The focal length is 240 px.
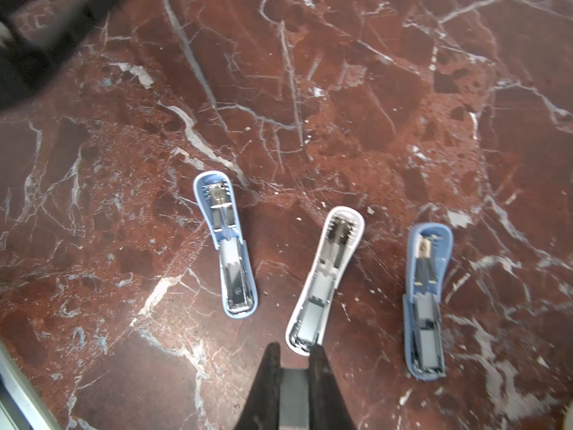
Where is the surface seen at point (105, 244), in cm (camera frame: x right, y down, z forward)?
(-16.2, 2.5, 22.0)

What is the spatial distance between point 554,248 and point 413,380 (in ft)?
0.537

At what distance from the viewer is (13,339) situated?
0.673 ft

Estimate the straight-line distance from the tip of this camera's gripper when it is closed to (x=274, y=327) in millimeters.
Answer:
112

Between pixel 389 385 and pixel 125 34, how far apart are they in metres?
0.409

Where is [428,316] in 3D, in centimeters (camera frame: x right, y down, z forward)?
(10.9, 7.3, 18.2)

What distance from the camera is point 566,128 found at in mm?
228

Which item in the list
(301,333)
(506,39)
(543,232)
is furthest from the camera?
(506,39)

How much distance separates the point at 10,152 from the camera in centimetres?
24.3

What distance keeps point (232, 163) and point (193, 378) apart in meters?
0.173

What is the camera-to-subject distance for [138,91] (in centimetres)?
25.3

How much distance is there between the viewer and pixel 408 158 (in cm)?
22.7

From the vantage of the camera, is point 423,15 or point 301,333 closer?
point 301,333

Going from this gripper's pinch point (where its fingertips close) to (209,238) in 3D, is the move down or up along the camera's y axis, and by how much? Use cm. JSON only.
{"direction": "up", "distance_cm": 3.1}

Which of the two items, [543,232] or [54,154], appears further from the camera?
[54,154]

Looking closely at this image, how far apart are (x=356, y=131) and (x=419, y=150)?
0.062 m

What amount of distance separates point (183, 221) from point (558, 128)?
36.5cm

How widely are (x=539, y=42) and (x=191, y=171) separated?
0.378m

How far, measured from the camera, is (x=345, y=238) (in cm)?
18.5

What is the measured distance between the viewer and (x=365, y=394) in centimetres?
18.6

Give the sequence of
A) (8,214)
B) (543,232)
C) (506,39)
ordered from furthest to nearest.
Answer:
(506,39)
(8,214)
(543,232)

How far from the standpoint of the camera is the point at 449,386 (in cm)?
18.5

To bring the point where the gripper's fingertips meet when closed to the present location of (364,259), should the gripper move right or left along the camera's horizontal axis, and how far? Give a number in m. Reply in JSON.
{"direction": "right", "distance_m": 0.066}

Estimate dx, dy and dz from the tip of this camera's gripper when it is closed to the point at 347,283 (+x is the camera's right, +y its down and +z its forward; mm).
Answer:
(51, 3, 111)

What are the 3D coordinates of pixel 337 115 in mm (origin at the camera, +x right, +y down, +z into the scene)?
(51, -92, 239)

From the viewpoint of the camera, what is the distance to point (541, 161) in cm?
22.2

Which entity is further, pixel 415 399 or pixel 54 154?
pixel 54 154
